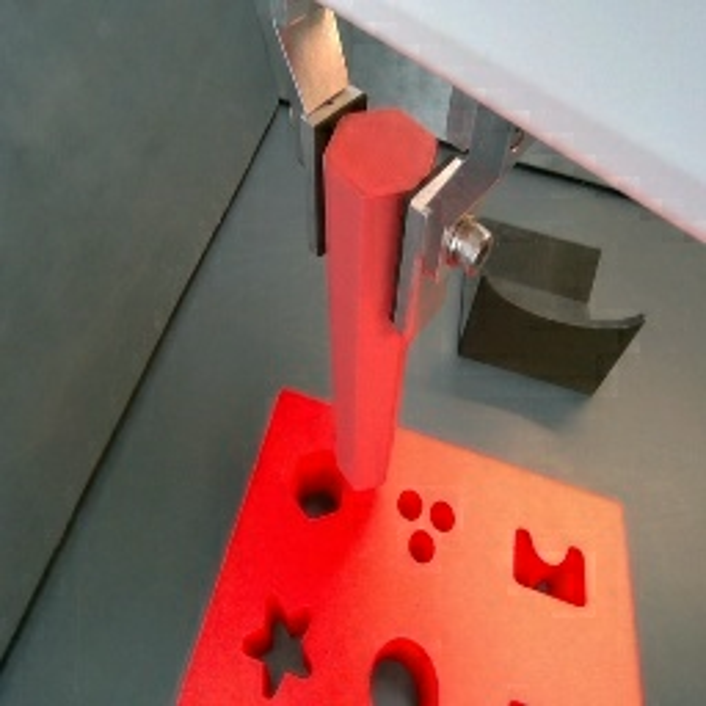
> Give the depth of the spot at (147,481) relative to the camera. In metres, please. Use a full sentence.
The spot at (147,481) appears at a camera distance of 0.314 m.
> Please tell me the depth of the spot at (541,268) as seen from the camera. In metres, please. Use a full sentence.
The distance from the camera to the spot at (541,268) is 0.408 m.
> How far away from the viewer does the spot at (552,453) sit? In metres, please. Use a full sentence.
The camera sees the spot at (552,453) at a depth of 0.342 m.
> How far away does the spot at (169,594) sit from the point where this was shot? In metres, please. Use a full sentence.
Along the camera's viewing axis, the spot at (169,594) is 0.280 m out.
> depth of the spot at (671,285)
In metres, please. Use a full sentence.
The spot at (671,285) lies at roughly 0.437 m from the camera.
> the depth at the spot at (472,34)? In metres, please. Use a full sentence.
Relative to the camera, the spot at (472,34) sits at a depth of 0.075 m.
